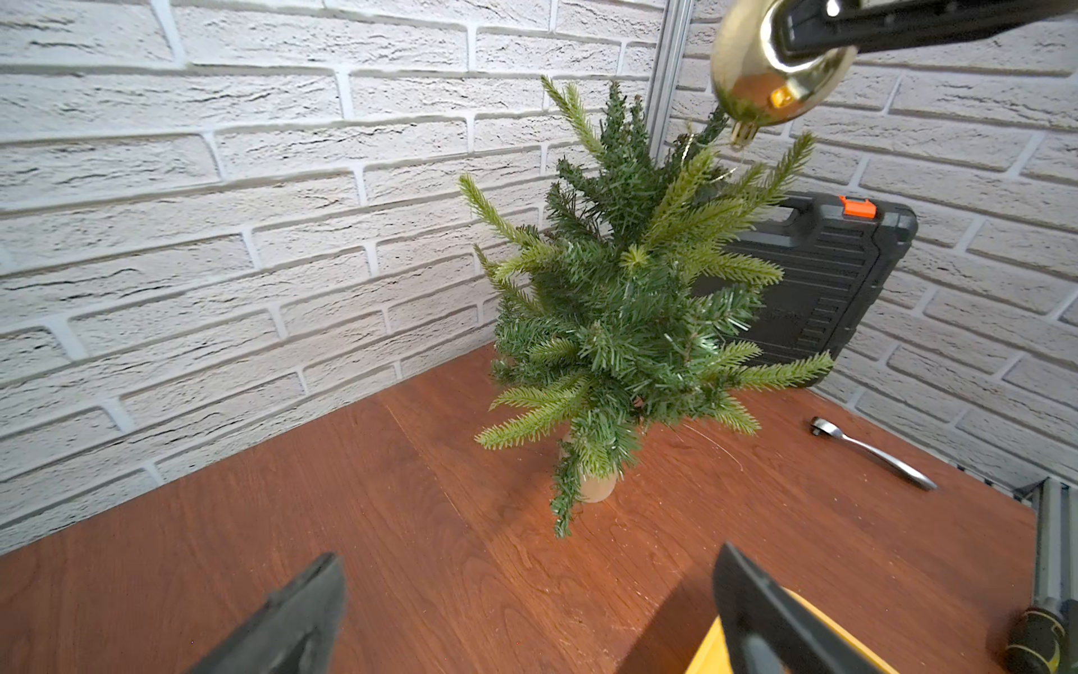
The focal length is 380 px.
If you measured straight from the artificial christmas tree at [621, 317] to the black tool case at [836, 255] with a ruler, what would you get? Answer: They're about 44.1 cm apart.
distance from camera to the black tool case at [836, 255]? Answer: 53.7 cm from the camera.
